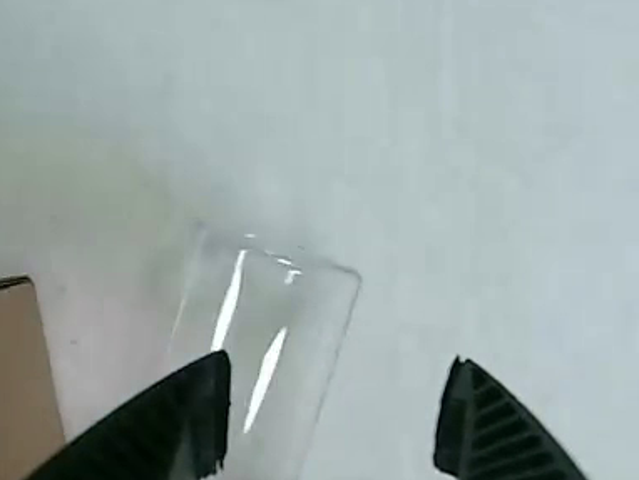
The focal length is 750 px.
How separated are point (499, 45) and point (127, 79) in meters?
0.091

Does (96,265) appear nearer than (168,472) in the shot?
No

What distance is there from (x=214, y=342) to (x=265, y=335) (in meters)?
0.013

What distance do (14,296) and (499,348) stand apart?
0.385ft

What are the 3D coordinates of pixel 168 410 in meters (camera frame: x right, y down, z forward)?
(-0.024, 0.027, 0.118)

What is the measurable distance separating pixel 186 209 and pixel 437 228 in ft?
0.205

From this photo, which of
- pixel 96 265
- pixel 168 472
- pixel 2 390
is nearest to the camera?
pixel 168 472

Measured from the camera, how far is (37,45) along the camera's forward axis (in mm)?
189

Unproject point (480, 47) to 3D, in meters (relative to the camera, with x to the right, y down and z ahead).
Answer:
(0.039, -0.046, 0.190)

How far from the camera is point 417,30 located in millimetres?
190

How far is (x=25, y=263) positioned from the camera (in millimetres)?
188

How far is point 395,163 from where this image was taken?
0.189m

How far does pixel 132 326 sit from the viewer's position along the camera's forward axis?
0.188 metres

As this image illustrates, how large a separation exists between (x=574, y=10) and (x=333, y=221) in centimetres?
7.6

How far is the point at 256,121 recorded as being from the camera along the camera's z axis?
189 millimetres

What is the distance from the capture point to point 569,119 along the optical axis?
7.47 inches

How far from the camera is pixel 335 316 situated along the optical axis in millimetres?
188

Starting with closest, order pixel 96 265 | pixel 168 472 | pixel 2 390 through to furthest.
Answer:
pixel 168 472 < pixel 2 390 < pixel 96 265

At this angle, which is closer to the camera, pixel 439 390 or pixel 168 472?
pixel 168 472

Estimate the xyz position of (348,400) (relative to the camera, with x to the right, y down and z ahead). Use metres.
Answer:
(0.007, 0.040, 0.188)

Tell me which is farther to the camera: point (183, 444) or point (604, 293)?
point (604, 293)

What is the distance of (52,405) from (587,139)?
146mm

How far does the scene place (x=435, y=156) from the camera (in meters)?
0.189
